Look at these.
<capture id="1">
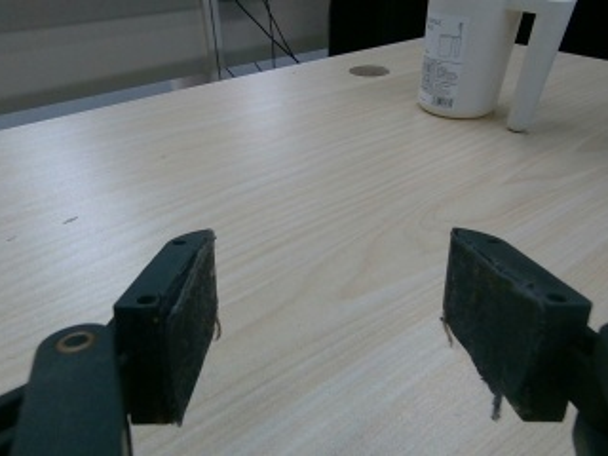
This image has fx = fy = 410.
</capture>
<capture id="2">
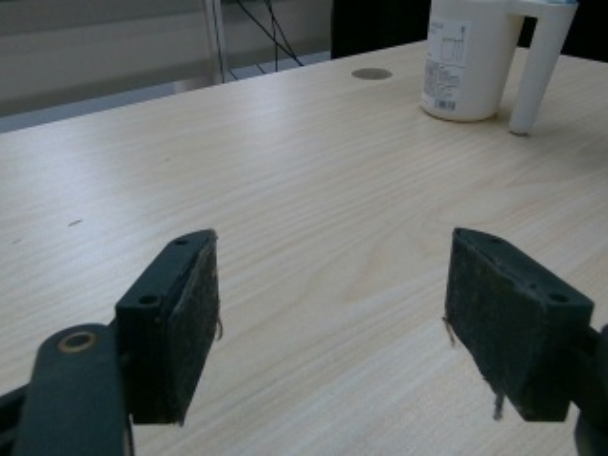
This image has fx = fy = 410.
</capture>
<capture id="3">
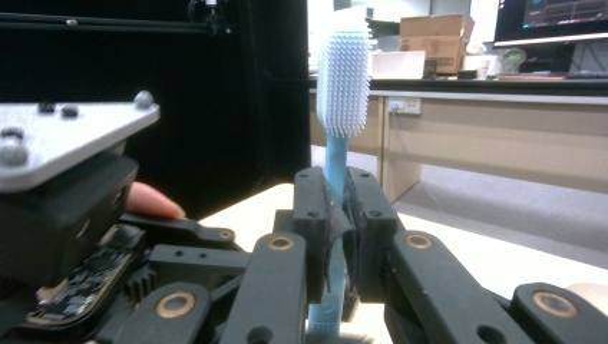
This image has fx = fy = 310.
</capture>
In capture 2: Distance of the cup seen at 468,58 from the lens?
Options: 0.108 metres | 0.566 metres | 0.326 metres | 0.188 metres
0.326 metres

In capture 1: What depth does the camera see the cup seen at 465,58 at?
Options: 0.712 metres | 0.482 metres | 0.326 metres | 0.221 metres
0.326 metres

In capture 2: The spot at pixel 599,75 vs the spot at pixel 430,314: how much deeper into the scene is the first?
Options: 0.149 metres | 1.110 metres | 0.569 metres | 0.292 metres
0.292 metres

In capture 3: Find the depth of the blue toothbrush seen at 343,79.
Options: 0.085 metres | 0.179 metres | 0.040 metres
0.085 metres

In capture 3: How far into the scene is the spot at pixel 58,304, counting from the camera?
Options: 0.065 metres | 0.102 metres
0.102 metres

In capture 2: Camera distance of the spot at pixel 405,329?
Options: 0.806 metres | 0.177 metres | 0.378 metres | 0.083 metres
0.177 metres

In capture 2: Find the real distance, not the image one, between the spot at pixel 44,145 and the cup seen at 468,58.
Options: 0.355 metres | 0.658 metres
0.355 metres

